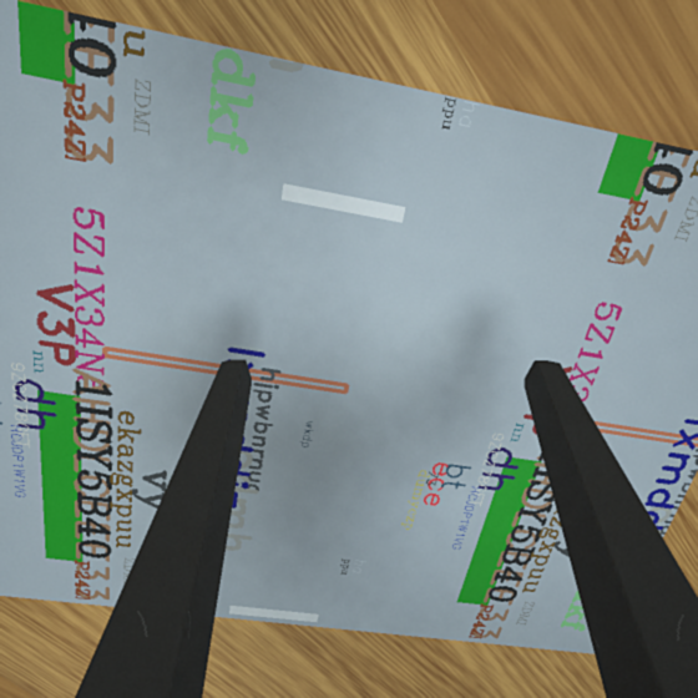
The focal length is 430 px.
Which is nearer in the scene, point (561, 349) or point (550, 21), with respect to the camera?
point (550, 21)

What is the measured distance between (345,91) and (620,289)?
0.11m

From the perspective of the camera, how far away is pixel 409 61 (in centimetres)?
12.2

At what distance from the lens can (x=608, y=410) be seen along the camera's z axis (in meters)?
0.16

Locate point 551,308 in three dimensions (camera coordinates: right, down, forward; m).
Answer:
(0.069, -0.014, 0.147)

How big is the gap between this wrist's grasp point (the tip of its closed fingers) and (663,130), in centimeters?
11.2

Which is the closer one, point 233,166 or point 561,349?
point 233,166

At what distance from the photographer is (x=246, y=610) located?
0.609ft

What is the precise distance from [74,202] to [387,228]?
0.312 feet

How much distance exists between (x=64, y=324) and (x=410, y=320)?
0.376ft

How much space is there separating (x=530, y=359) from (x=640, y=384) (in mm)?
43

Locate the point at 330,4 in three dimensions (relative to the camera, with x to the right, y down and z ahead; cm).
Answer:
(-0.5, -9.3, 11.7)

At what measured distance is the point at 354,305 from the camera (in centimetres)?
14.4

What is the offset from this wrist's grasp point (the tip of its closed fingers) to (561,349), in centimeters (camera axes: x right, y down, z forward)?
(6.4, -0.5, 3.5)

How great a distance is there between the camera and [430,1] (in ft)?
0.39

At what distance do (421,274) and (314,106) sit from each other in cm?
5.9

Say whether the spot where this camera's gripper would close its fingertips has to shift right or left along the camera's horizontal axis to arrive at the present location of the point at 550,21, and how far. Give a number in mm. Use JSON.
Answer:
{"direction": "right", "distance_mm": 46}

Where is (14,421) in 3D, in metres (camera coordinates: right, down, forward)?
(-0.118, 0.026, 0.153)

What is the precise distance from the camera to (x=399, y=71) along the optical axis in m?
0.12

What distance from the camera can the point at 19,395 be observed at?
5.90 inches

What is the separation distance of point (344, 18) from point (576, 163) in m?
0.08

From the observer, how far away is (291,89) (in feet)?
0.40

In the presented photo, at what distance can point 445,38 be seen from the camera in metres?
0.12
